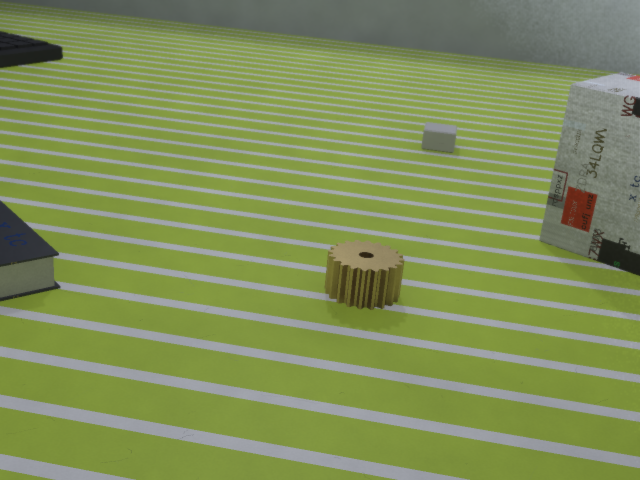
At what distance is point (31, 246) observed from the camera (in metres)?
0.357

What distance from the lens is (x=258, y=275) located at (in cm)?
38.9

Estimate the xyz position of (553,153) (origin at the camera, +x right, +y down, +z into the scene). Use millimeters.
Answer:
(182, -67, 638)

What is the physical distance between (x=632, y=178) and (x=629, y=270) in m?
0.049

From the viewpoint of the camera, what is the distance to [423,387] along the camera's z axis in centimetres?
31.0

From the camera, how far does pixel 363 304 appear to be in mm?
366

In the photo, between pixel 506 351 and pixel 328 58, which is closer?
pixel 506 351

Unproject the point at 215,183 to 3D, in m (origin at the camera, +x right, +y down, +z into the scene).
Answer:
(-0.064, -0.035, 0.505)

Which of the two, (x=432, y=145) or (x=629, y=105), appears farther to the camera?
(x=432, y=145)

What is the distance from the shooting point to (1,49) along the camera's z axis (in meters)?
0.752

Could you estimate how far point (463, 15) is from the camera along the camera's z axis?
1.027 m

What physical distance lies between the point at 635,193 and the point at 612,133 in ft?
0.107

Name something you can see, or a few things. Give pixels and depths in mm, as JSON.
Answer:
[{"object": "gear", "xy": [364, 274], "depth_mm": 359}]

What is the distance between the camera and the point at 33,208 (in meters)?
0.442

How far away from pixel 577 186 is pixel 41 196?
29.5cm

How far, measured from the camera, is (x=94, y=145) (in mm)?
555

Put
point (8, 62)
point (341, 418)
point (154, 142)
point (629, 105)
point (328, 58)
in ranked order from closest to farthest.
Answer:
point (341, 418), point (629, 105), point (154, 142), point (8, 62), point (328, 58)

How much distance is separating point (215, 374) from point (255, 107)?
0.419m
